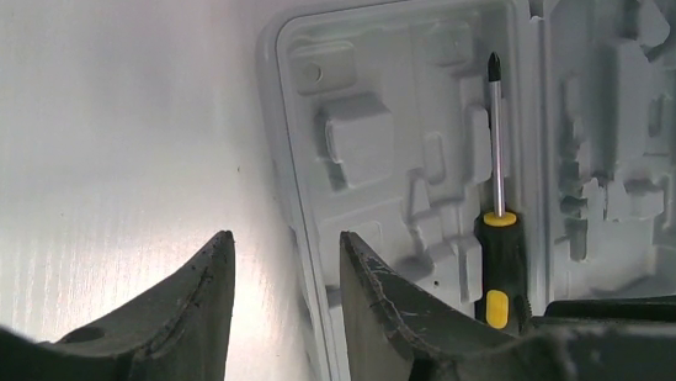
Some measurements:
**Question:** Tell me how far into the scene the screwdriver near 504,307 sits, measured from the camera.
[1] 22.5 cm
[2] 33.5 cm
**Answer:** [1] 22.5 cm

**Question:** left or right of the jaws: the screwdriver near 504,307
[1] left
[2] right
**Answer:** [2] right

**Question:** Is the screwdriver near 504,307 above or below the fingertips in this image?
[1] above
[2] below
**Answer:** [2] below

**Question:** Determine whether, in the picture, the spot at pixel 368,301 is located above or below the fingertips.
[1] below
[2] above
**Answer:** [1] below

